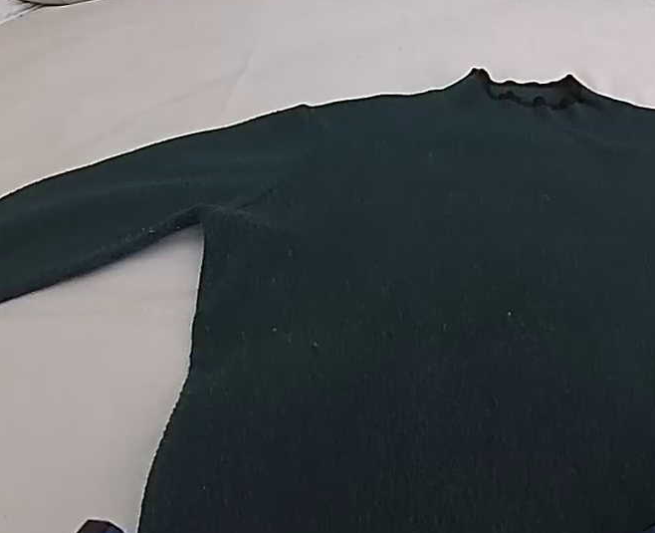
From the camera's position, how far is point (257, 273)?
34.3 cm

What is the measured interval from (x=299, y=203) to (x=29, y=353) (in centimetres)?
19.1

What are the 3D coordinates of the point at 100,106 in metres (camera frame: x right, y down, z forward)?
(-0.240, -0.174, 0.608)

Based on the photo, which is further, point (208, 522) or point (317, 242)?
point (317, 242)

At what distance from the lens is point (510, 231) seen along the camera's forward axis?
1.207 feet

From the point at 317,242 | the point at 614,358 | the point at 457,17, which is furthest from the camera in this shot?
the point at 457,17

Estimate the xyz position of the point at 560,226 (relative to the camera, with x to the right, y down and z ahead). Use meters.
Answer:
(0.146, -0.028, 0.370)

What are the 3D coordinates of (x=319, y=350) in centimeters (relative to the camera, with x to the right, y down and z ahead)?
(-0.4, 4.0, 29.7)

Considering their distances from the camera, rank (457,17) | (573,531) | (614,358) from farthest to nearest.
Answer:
1. (457,17)
2. (614,358)
3. (573,531)

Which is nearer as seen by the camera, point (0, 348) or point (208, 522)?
point (208, 522)

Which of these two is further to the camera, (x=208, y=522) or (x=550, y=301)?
(x=550, y=301)

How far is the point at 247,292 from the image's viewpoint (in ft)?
1.09

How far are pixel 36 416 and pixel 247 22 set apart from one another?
649mm

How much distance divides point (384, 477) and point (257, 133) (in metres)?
0.32

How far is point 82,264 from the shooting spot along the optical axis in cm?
37.1

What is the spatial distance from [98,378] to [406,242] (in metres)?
0.19

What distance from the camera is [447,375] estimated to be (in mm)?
283

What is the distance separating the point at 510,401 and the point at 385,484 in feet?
0.24

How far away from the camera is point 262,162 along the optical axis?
44.4 cm

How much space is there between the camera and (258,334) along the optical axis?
305 millimetres

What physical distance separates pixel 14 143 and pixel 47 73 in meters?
0.22

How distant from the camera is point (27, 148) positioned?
55.0cm

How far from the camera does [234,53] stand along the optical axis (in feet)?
2.26
